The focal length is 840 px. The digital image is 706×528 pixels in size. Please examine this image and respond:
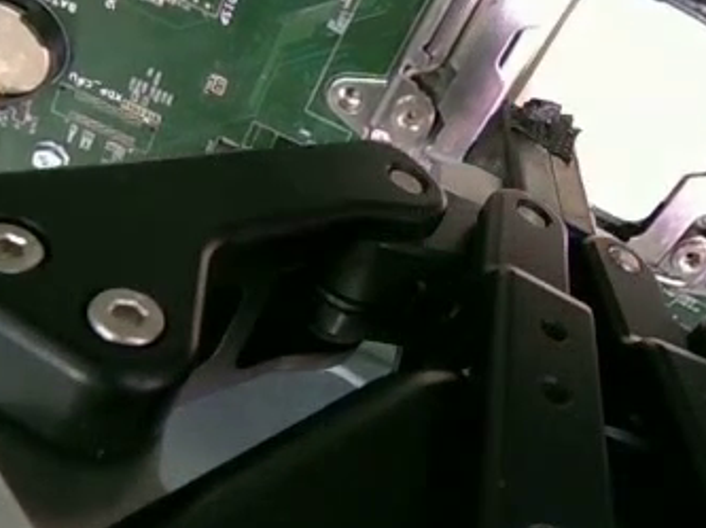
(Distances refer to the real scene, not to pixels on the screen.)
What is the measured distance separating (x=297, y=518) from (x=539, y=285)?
4.3 centimetres

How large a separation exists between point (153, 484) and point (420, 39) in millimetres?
107

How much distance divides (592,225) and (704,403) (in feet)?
0.148

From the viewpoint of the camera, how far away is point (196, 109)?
0.596ft

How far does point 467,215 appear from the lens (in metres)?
0.122

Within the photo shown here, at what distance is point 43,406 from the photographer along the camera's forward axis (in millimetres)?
73

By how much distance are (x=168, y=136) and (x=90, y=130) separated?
17mm

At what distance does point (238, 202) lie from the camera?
0.310 ft

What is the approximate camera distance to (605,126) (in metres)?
0.160

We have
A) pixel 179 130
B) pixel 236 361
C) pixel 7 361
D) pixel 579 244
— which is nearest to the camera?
pixel 7 361

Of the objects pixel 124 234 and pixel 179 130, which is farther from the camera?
pixel 179 130

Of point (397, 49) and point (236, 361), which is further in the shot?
point (397, 49)

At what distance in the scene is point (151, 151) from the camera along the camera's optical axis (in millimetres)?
190

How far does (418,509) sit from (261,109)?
0.121m

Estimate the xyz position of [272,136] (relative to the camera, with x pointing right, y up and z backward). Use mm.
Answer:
(-17, 28, -183)

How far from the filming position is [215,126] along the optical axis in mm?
184

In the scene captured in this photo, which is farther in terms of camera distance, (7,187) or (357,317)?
(357,317)

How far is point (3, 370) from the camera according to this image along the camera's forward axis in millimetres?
73

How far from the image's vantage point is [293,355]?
4.30 inches

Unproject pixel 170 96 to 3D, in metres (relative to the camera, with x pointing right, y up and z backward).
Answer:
(-0.038, 0.035, -0.181)

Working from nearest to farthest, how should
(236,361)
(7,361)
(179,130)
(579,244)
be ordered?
1. (7,361)
2. (236,361)
3. (579,244)
4. (179,130)

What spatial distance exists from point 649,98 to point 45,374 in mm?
124

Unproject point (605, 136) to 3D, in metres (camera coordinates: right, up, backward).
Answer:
(0.050, 0.025, -0.161)
